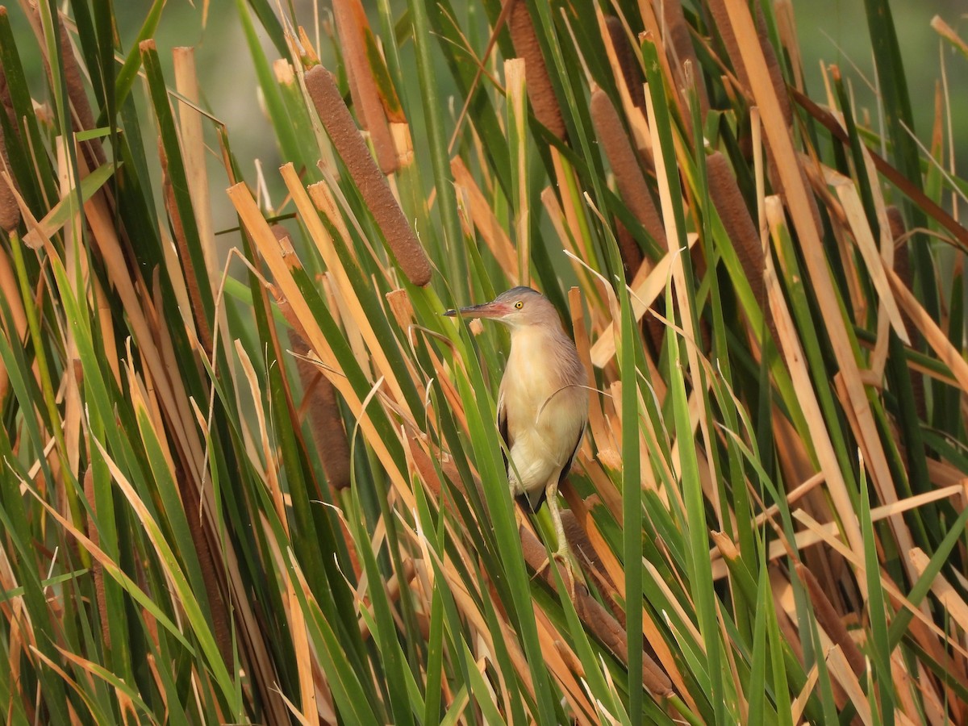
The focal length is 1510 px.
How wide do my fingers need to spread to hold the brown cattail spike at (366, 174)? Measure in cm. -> 1.8cm.
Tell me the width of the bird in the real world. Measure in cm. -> 8.1cm.
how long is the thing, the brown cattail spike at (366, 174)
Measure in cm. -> 16.7cm.
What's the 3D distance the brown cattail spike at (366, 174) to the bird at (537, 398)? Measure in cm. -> 44.3cm.
